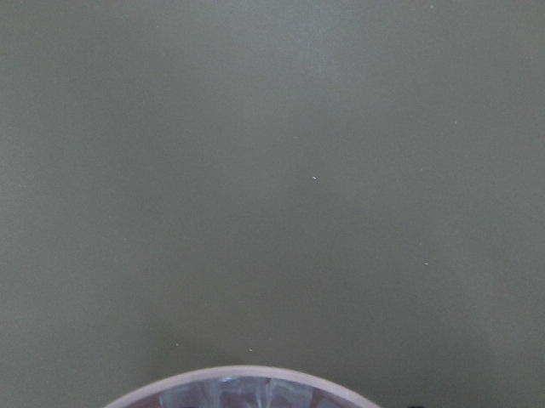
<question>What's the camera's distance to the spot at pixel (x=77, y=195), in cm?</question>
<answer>25.9 cm.</answer>
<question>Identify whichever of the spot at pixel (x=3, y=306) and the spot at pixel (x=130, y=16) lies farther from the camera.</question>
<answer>The spot at pixel (x=130, y=16).</answer>
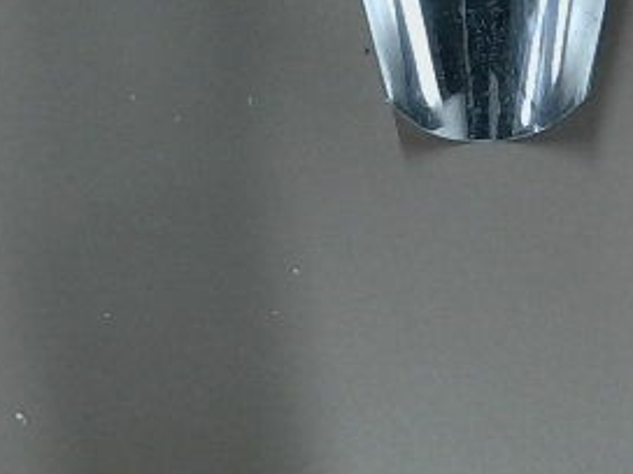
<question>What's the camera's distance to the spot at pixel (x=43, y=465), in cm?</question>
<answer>40.5 cm.</answer>
